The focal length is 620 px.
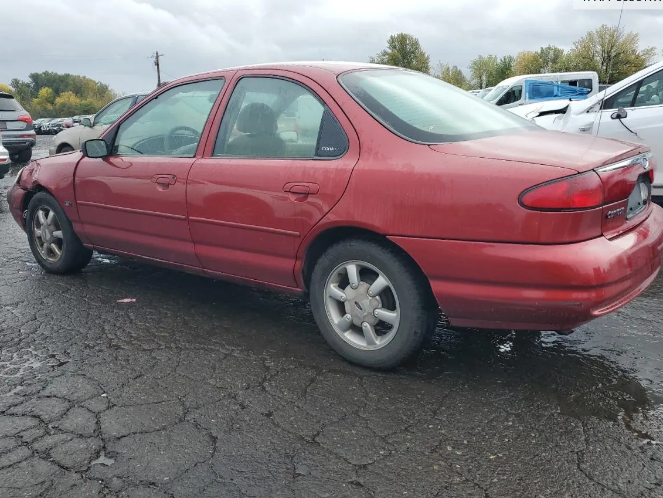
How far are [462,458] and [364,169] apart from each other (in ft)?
4.58

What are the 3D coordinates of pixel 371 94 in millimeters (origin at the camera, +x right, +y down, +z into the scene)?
(212, -817, 3297)

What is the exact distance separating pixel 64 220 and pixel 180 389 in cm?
237

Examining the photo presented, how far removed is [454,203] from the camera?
2739 mm

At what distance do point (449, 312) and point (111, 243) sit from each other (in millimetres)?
2662

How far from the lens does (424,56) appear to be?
70.6m

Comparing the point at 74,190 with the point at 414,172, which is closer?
the point at 414,172

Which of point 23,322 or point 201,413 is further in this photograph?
point 23,322

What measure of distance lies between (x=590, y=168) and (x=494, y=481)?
1.35 m

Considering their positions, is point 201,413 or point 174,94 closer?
point 201,413

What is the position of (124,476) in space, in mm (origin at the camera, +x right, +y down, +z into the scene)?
(-786, 864, 2338)

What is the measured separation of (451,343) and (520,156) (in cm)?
127

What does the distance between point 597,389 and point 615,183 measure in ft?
3.25

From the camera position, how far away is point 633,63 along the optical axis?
2078 inches

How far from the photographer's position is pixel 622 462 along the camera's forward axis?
236 cm

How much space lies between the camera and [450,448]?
2492 millimetres

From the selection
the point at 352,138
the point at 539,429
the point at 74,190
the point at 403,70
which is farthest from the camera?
the point at 74,190

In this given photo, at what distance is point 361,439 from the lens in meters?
2.58

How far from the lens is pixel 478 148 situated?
9.43 feet

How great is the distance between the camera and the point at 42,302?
4.39 m

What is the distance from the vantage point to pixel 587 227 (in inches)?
103

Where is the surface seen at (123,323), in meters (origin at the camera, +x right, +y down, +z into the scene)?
(-1.33, 0.48, 3.97)

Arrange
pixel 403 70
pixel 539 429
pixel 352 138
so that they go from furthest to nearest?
1. pixel 403 70
2. pixel 352 138
3. pixel 539 429
